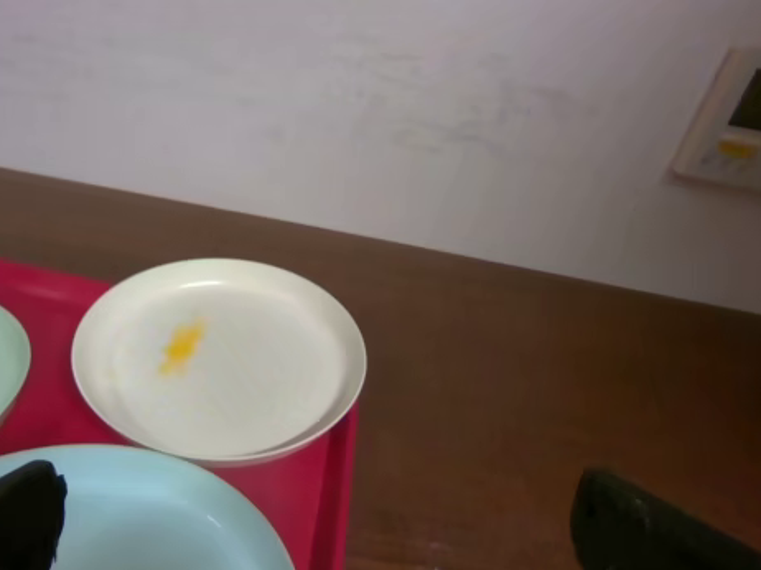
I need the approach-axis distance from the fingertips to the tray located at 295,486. Approximately 15.2 cm.
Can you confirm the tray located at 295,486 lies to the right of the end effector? no
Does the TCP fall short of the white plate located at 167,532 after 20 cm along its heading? no
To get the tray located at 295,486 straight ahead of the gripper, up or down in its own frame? The gripper should go down.
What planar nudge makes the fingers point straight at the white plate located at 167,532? Shift 7.1 cm left and 13.7 cm down.
